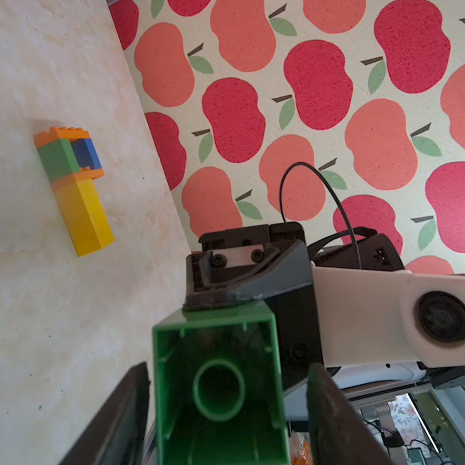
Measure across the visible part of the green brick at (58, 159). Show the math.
Real size ≈ 3.8 cm
Opposite edges: (52, 143), (65, 176)
Apparent size = √((65 − 52)² + (176 − 143)²) = 35 px
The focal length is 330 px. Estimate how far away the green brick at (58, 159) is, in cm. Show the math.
Depth = focal length × real size / apparent size = 330 × 3.8 / 35 = 35.8 cm
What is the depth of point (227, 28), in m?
0.759
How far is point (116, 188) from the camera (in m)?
0.515
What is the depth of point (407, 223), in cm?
72.3
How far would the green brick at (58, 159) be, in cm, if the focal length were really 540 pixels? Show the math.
Depth = focal length × real size / apparent size = 540 × 3.8 / 35 = 58.6 cm
